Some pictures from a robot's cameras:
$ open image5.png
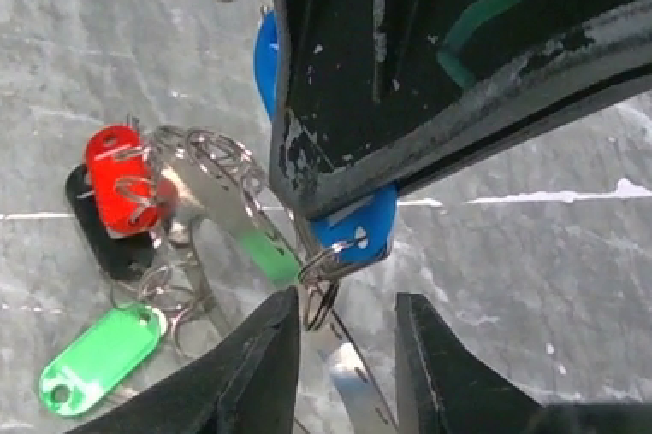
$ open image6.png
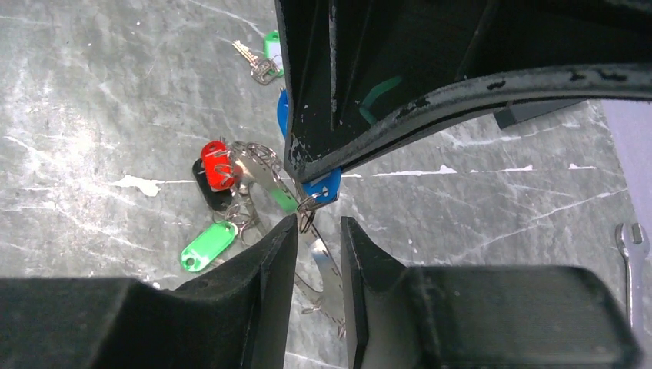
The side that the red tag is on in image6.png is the left.
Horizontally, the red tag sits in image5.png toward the left.
